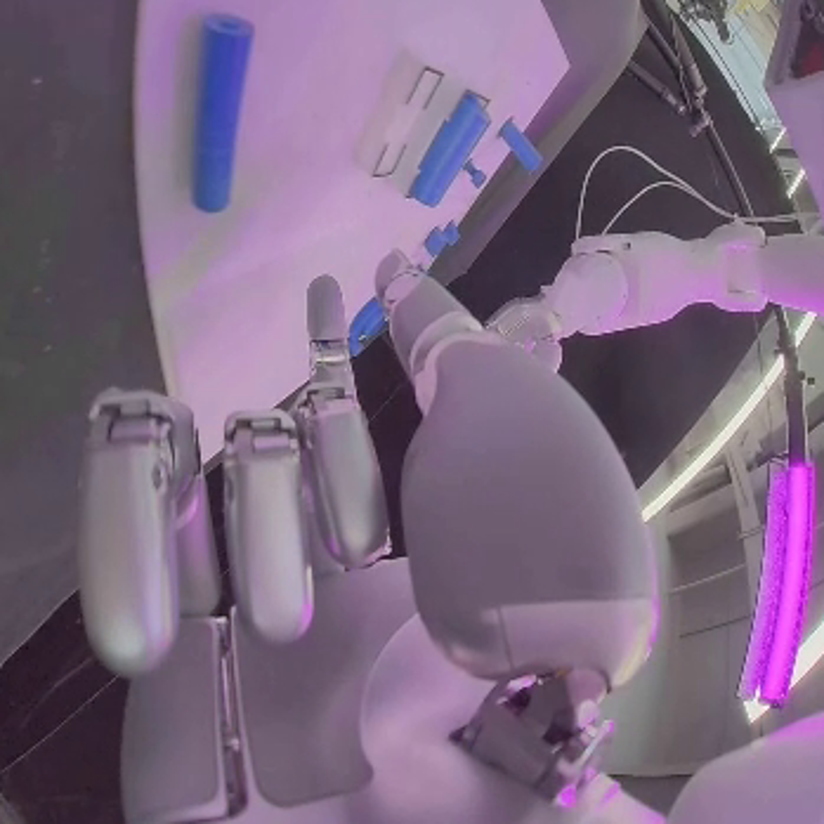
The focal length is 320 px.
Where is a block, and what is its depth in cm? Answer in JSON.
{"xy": [449, 149], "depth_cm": 16.9}
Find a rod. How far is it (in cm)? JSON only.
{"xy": [218, 105], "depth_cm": 6.9}
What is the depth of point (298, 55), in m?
0.09
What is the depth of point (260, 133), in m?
0.10
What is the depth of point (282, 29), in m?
0.07
